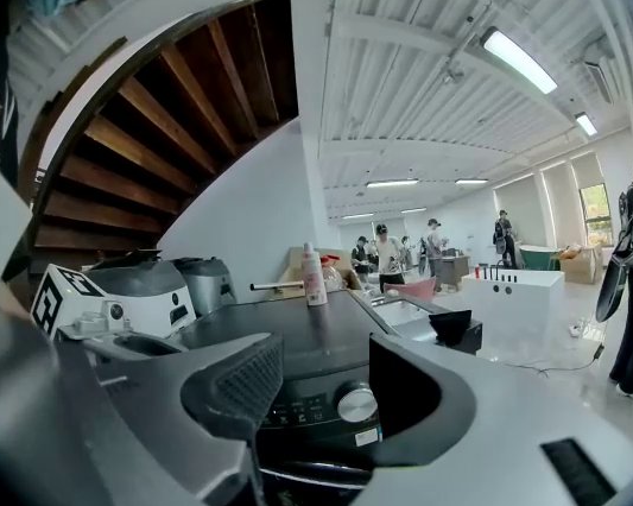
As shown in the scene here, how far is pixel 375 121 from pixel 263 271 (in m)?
2.30

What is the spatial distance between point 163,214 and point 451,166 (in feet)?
17.25

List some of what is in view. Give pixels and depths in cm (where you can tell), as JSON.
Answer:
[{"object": "washing machine", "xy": [287, 327], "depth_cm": 45.0}, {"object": "sticker", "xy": [366, 438]}, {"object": "bottle", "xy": [312, 273], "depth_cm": 60.4}, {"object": "buttons", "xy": [292, 412]}, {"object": "silver dial", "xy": [355, 403], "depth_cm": 22.0}, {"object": "door", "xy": [312, 481]}]

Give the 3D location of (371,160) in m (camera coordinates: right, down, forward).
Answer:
(1.007, -1.709, 3.012)

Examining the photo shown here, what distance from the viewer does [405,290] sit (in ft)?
5.83

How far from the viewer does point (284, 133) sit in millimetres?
1680

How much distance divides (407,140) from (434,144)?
1.819 ft

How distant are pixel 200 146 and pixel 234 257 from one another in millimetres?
1050

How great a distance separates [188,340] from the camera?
0.39 m

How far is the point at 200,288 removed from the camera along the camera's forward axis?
3.518 feet

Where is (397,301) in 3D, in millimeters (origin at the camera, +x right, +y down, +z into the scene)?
(675, 410, 1408)

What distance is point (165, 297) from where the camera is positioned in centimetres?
59.0

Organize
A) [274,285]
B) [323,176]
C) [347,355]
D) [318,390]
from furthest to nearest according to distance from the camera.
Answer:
[323,176], [274,285], [347,355], [318,390]

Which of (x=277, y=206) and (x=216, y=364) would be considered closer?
(x=216, y=364)

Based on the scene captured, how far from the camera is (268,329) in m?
0.44

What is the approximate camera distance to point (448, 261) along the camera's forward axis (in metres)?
3.59

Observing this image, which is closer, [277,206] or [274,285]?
[274,285]

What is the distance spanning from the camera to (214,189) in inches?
62.85
